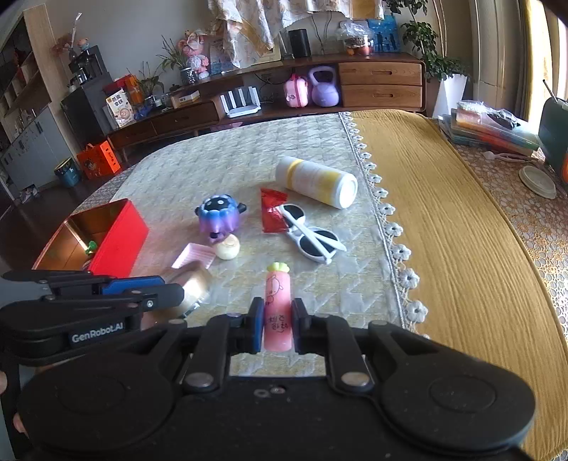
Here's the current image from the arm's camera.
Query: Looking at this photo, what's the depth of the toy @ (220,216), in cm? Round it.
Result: 30 centimeters
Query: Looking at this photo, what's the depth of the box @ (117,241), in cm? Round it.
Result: 30 centimeters
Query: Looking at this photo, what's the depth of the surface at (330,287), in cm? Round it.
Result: 25 centimeters
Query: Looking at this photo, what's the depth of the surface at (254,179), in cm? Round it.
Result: 41 centimeters
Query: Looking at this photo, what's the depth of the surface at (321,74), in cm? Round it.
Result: 137 centimeters
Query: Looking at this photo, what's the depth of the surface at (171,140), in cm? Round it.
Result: 207 centimeters
